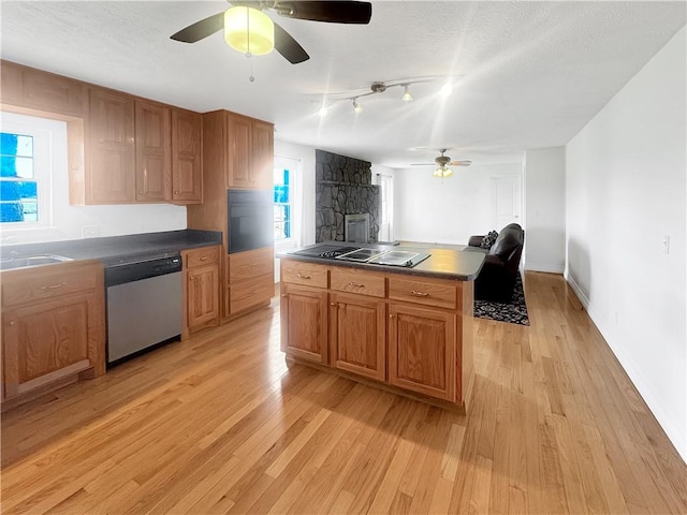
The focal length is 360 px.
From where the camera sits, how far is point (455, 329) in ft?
7.34

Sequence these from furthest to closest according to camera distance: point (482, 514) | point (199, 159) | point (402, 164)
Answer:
1. point (402, 164)
2. point (199, 159)
3. point (482, 514)

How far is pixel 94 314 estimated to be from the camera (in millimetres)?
2740

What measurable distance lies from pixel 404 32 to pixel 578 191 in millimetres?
4302

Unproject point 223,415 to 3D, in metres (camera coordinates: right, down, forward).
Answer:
(-0.75, 0.99, 2.29)

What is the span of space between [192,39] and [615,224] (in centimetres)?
361

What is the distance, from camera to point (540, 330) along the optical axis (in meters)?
3.72

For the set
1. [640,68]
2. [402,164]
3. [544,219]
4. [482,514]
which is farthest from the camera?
[402,164]

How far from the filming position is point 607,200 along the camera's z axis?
142 inches

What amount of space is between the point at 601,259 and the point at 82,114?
4.99 metres

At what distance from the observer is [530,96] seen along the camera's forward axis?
334 centimetres

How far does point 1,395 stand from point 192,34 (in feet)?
7.96

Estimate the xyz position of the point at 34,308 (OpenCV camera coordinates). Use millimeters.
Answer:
(-2026, 335, 2391)

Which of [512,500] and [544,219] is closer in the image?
[512,500]

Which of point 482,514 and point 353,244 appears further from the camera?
point 353,244

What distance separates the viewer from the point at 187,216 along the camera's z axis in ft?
13.8

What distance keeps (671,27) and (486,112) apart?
1887 mm

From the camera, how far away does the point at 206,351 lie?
3279 mm

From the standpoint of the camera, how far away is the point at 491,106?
3.67 metres

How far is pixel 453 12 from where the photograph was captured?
1863 mm

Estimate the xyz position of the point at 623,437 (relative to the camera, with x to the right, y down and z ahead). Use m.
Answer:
(1.57, 1.01, 2.05)

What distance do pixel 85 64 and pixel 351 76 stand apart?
1907 millimetres

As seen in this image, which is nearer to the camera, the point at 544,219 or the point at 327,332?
the point at 327,332
